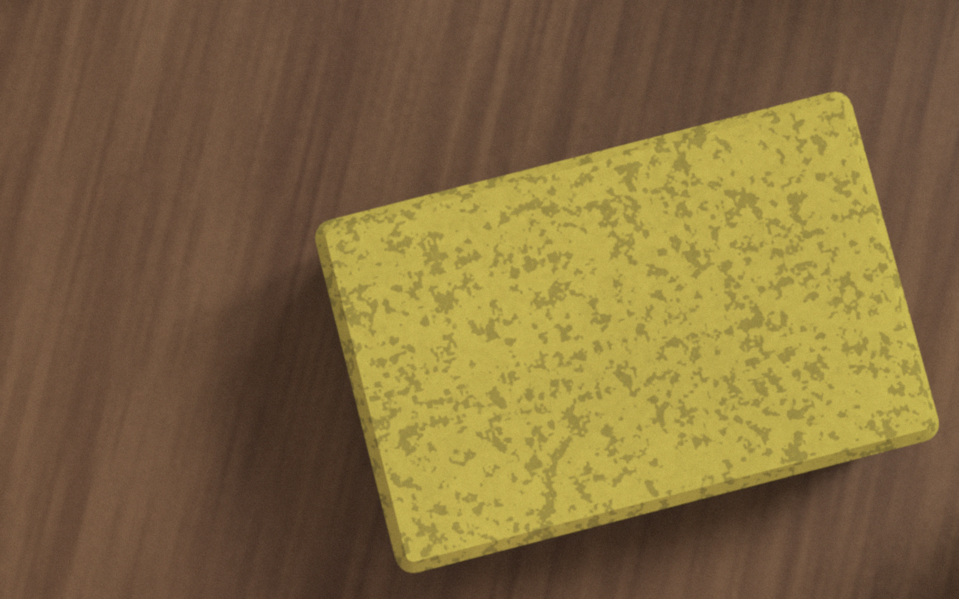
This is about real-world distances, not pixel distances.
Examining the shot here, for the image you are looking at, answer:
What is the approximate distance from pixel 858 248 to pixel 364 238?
85 millimetres

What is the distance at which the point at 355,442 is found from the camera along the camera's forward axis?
0.367 metres

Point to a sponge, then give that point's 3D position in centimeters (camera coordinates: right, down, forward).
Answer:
(625, 332), at (2.5, 0.6, 32.9)

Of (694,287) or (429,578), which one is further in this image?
(429,578)

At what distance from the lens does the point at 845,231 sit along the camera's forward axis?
33.1 cm

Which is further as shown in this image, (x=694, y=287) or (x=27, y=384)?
(x=27, y=384)

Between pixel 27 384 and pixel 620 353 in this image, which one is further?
pixel 27 384

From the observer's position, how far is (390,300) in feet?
1.082

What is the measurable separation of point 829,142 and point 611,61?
0.056 meters

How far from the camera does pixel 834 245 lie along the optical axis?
0.331 metres

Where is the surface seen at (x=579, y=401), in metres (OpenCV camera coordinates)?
(0.017, 0.017, 0.329)

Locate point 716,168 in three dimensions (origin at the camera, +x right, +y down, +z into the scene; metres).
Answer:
(0.041, -0.023, 0.332)

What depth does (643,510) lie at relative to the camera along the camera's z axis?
328mm

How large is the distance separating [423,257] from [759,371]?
0.061 m

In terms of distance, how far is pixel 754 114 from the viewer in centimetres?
33.4

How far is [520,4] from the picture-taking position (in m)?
0.373

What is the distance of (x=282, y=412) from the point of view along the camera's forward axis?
367mm

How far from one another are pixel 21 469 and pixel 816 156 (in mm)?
160
